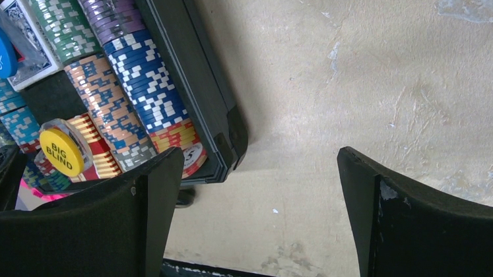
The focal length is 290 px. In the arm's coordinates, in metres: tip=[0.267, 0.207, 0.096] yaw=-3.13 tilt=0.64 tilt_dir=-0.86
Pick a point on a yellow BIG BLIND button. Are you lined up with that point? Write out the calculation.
Yellow BIG BLIND button: at (62, 149)
Where the gripper would land if lowered vertically: (309, 102)
Gap right in the picture ≈ -0.203 m
Gap up in the picture ≈ -0.051 m
Picture right, in the arm's axes = (cos(yaw), sin(yaw)) = (cos(-3.13), sin(-3.13)) = (-1.000, -0.012)
Picture up, in the arm's axes = (-sin(yaw), cos(yaw)) = (0.012, -1.000)
Move = gap right · picture right + gap up · picture up = -0.203 · (-1.000, -0.012) + (-0.051) · (0.012, -1.000) = (0.202, 0.053) m
New position = tip + move = (0.267, 0.207) + (0.202, 0.053) = (0.469, 0.260) m
Length of the move = √(0.202² + 0.053²) = 0.209 m
Lined up (within 0.02 m)? 0.209 ≥ 0.02, so no
